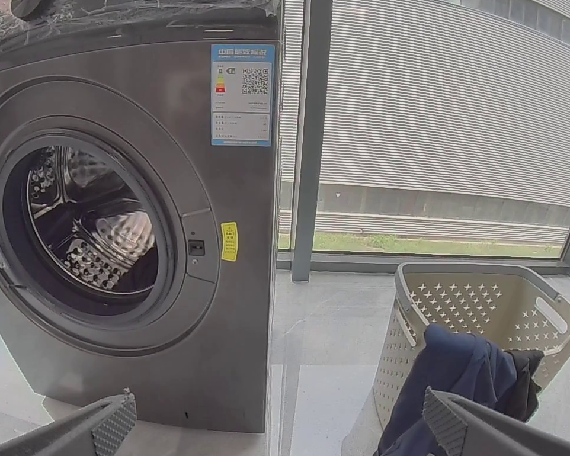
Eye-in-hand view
Give me the range from the camera to the basket @ (487, 317). (in meters) 0.68 m
Which object has the greater depth, the spot at pixel (77, 116) or the spot at pixel (420, 289)? The spot at pixel (420, 289)
Let me check the distance from the spot at pixel (77, 116) to the basket @ (487, 317). (in meters) 0.92 m
Need depth of the spot at pixel (186, 453) from the camera. (in meters) 0.53 m
Along the camera's viewing axis, how much farther is the spot at pixel (255, 214) than the spot at pixel (197, 16)? (in meters) 0.10 m
Give me the depth of the spot at pixel (247, 340). (in meters) 0.46 m
The spot at pixel (19, 308) — depth? (in meters) 0.45 m
